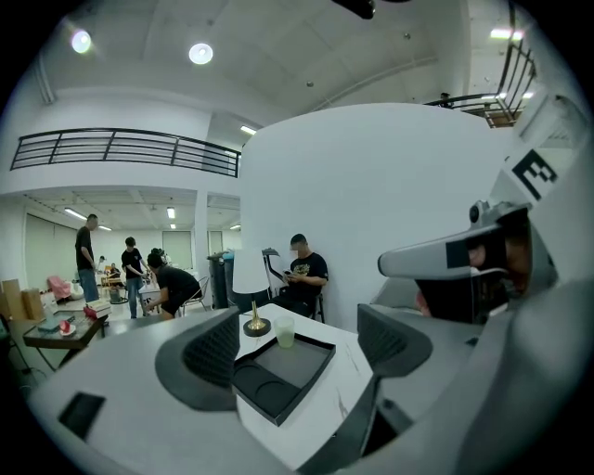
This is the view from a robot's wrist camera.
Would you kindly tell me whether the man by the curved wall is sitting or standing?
Sitting
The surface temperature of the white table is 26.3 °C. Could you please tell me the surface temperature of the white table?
26.3 °C
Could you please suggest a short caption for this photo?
Robot gripper at a table in a busy workspace
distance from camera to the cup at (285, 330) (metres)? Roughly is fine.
0.4 m
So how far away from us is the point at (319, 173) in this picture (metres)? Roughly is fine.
1.6 m
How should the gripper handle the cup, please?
Grip it gently around the sides and keep it upright so that nothing spills.
